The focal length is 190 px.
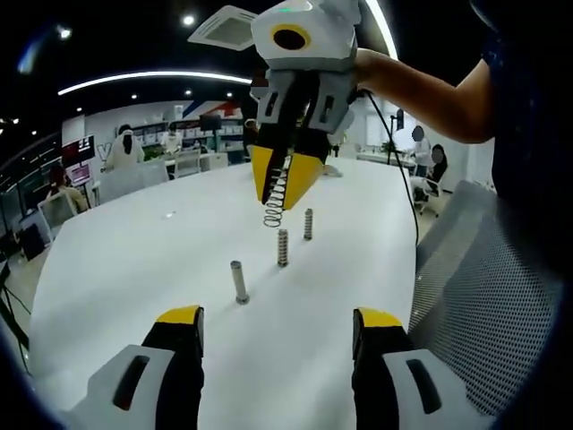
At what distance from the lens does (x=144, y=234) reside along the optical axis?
1.225 feet

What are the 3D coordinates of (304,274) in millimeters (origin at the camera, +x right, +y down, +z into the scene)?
(29, 76, 266)

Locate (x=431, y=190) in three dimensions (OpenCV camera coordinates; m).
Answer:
(2.878, -0.616, 2.878)

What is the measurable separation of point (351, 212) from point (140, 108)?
207.86 inches

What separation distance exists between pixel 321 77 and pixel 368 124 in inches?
202.11

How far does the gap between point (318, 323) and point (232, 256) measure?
182 millimetres

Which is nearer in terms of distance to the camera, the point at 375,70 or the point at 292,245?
the point at 375,70

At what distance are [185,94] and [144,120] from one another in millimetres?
1264

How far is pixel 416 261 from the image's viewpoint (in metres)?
0.296

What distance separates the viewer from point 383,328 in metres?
0.078

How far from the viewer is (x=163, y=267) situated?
0.881ft

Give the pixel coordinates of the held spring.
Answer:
[275,197]

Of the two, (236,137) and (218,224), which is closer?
(218,224)

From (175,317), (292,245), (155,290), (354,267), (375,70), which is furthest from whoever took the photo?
(292,245)

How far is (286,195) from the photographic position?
0.148m

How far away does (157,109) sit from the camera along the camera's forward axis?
3.378 metres

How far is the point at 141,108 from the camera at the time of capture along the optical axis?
3.028 m

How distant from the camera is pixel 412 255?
0.294 metres
